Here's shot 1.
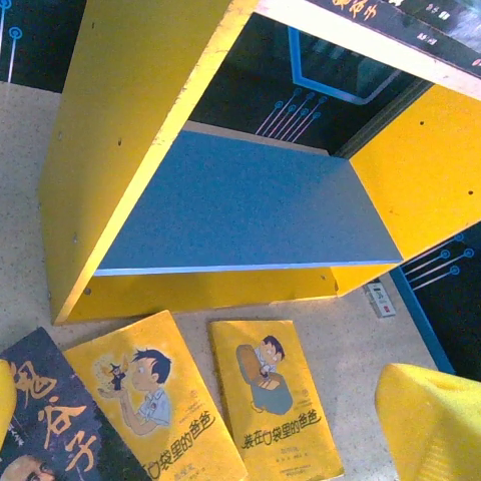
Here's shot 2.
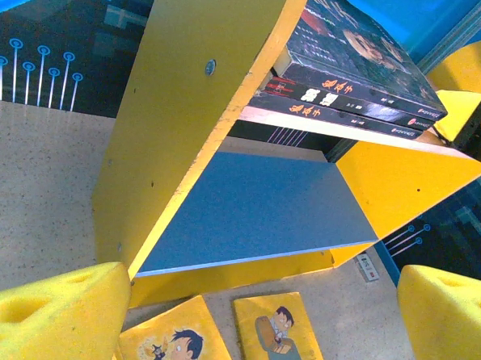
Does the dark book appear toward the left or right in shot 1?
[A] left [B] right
[A] left
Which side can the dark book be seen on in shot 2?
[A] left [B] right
[B] right
